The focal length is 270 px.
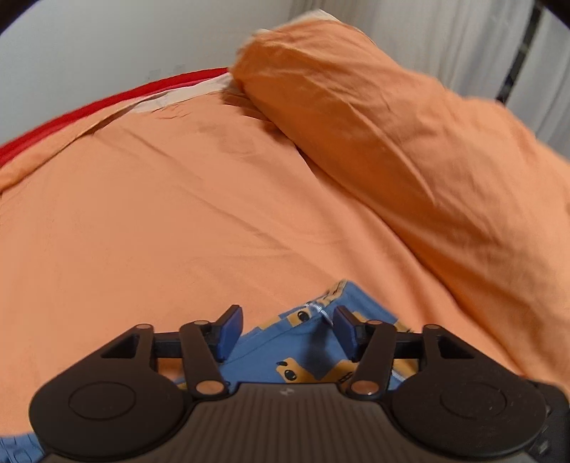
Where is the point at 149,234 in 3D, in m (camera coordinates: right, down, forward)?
(-0.112, -0.009, 0.190)

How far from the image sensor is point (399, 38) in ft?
4.43

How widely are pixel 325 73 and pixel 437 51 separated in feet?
6.40

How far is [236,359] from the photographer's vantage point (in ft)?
0.48

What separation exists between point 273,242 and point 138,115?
11.45 inches

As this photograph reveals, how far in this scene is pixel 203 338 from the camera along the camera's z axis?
9.0 cm

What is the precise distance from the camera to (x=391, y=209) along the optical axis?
0.25 m

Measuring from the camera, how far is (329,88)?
0.24m

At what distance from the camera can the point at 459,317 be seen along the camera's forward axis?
0.22 meters

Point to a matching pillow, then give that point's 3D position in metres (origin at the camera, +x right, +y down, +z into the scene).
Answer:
(392, 125), at (0.095, -0.112, 0.214)

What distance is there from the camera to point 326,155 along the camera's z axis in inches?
11.17

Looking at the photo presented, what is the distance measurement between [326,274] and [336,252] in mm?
25

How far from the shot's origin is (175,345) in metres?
0.09

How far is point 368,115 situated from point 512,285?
0.22 meters

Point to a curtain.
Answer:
[445,43]

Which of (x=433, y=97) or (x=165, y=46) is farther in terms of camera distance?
(x=165, y=46)

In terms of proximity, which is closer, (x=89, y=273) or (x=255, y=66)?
(x=89, y=273)

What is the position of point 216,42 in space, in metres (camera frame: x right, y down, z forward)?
(-0.470, -1.301, 1.280)

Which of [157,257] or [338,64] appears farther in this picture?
[338,64]

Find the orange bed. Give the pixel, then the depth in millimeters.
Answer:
(160,214), 206 millimeters
